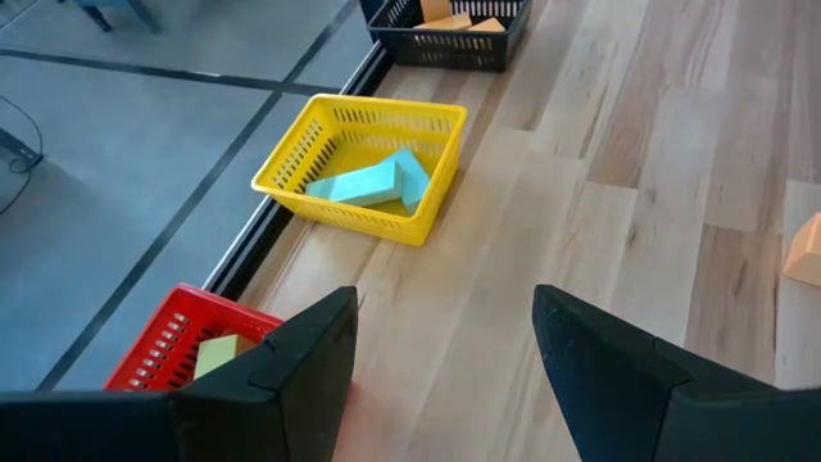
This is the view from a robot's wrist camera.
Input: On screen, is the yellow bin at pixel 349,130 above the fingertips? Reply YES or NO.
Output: YES
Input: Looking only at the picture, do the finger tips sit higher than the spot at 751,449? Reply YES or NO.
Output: YES
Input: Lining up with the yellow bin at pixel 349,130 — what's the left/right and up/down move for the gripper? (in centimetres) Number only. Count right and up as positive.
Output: [-7.2, +1.4]
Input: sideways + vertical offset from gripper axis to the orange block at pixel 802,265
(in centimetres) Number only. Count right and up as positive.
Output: [+21.8, -4.4]
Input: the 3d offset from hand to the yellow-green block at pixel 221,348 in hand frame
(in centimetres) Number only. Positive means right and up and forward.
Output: [-14.6, -11.9, +15.0]
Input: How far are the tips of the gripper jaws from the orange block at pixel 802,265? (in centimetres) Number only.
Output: 25.6
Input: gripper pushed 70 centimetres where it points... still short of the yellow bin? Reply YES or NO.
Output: NO
